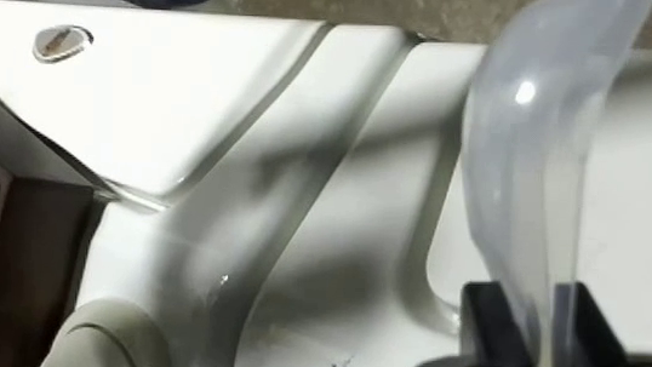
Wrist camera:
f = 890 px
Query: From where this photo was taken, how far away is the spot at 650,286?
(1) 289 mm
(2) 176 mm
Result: (1) 289 mm
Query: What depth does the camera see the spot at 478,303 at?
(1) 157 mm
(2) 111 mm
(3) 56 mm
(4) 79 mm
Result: (1) 157 mm
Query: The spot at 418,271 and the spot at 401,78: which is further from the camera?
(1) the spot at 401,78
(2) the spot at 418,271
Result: (1) the spot at 401,78
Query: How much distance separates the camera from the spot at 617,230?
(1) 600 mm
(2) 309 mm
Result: (2) 309 mm
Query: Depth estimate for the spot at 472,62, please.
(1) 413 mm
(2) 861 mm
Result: (1) 413 mm
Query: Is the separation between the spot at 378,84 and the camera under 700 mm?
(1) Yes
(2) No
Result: (1) Yes
